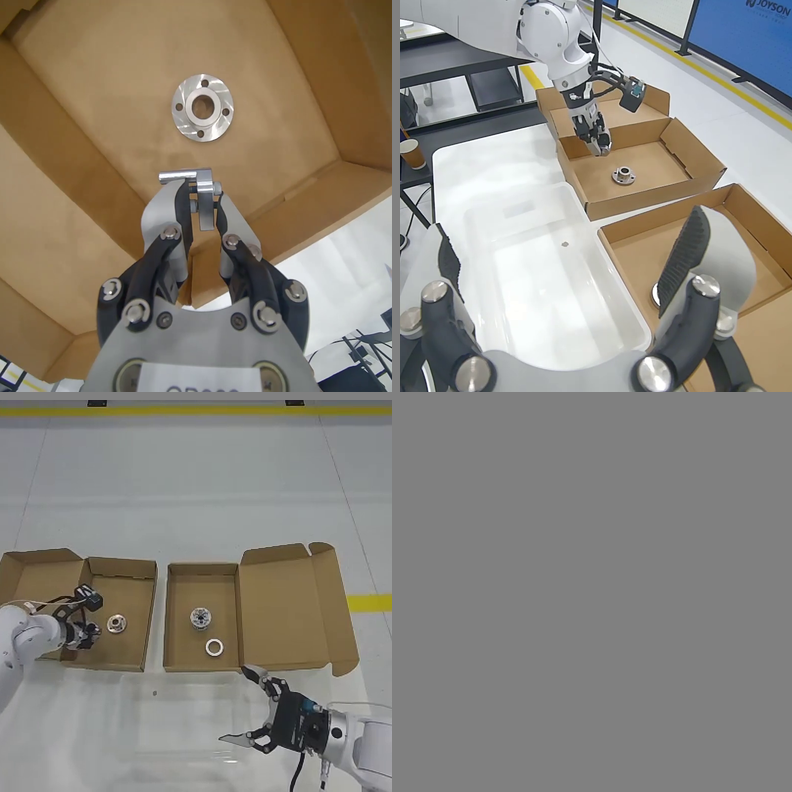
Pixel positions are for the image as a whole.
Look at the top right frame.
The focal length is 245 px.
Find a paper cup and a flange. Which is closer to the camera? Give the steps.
Paper cup: at (410, 154), depth ≈ 87.0 cm
Flange: at (623, 176), depth ≈ 56.2 cm
Depths: 56.2 < 87.0
Answer: flange
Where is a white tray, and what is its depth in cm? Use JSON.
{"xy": [501, 280], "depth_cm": 42.1}
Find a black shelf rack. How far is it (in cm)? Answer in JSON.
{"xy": [410, 64], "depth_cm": 74.2}
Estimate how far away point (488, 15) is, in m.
0.333
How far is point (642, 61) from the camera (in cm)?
238.5
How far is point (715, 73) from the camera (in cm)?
221.8
